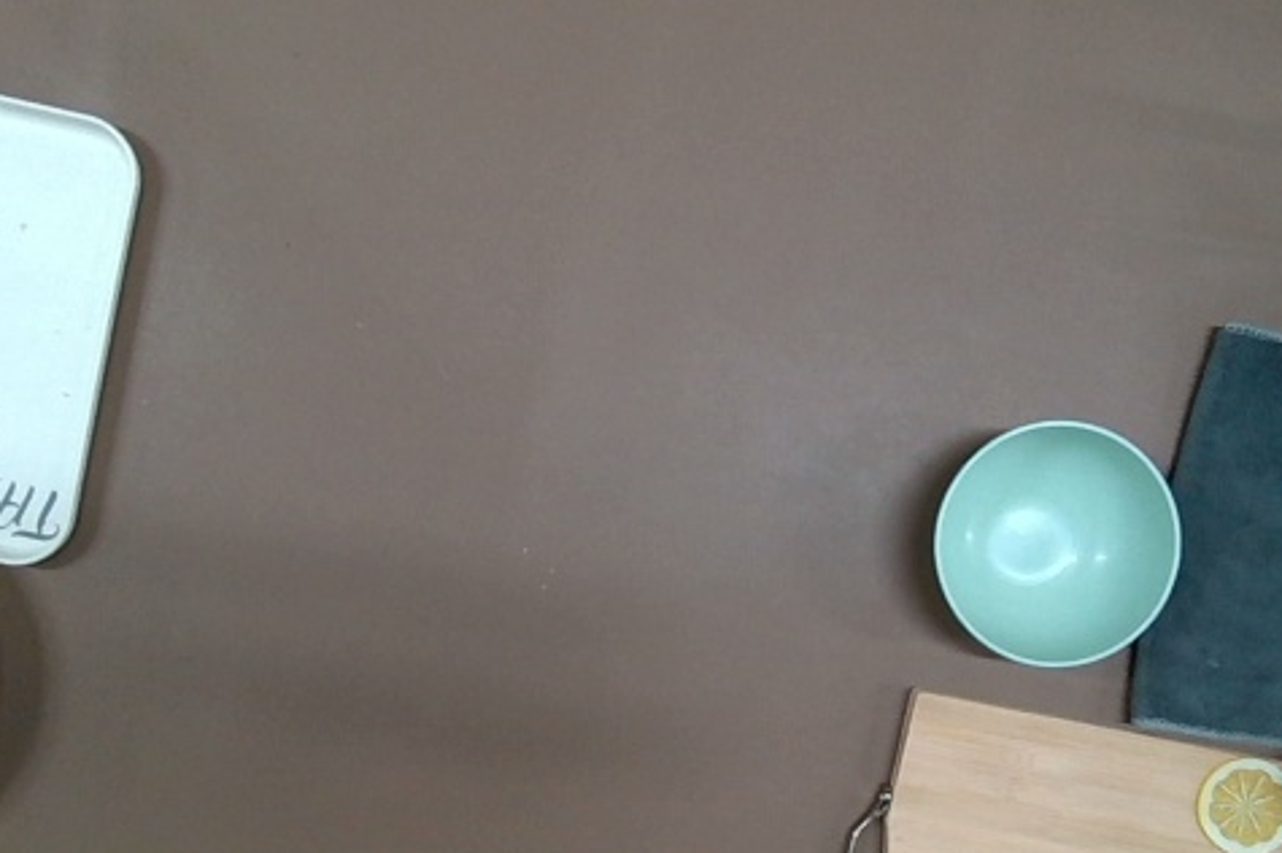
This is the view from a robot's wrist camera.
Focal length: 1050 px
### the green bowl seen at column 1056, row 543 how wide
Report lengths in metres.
0.130

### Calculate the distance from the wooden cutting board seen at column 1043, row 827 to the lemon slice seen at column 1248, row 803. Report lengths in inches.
4.7

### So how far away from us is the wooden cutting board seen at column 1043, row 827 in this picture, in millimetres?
607

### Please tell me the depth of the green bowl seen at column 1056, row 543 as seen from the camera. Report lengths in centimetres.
59.9

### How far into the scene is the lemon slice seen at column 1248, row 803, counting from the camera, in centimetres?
60.4

